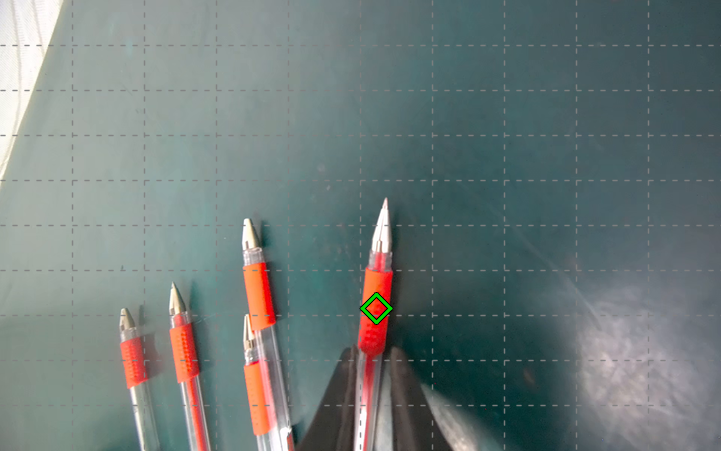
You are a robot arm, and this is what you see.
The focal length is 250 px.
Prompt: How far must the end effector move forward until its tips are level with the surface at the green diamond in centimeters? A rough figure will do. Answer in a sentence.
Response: Measured along the approach axis, the fingertips are short of the surface at the green diamond by 1cm.

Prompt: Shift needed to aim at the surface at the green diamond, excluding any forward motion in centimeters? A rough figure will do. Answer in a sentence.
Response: The gripper is lined up with the surface at the green diamond once it moves 0cm to the right and 2cm up.

